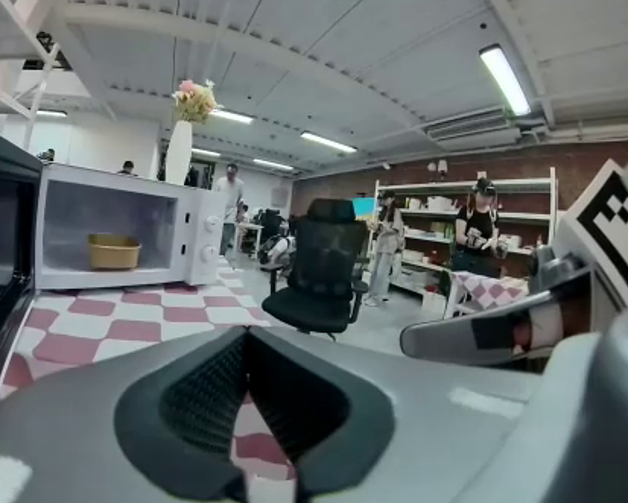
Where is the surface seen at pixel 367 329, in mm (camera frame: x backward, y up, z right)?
(-2492, -822, 578)

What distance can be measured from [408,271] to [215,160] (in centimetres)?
440.2

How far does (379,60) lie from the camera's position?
83.79 inches

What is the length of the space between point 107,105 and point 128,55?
1.398 m

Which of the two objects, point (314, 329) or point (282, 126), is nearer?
point (314, 329)

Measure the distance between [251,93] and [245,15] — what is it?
61.43 inches

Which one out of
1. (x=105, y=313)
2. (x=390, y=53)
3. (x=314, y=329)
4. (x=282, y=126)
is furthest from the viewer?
(x=282, y=126)

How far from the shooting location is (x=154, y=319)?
13.05 inches

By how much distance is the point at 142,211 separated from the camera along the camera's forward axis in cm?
54.2

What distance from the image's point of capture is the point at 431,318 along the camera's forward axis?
3.117m

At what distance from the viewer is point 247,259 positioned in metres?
4.586

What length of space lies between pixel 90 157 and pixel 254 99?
3.196 meters

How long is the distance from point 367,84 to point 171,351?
137.01 inches

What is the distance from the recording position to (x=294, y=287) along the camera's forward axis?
1.730 m

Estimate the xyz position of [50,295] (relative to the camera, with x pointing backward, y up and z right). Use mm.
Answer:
(-248, -106, -466)

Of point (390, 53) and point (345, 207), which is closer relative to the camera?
point (345, 207)

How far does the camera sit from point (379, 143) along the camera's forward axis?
14.138 ft

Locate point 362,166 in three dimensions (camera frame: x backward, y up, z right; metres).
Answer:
(-4.671, 1.737, 1.064)

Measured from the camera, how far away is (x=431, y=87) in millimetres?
2512

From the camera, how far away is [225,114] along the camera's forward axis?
286.9 cm

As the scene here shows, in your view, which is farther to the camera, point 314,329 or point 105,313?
point 314,329

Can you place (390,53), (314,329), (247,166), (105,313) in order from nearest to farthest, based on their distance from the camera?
(105,313) < (314,329) < (390,53) < (247,166)

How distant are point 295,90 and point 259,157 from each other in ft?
6.643
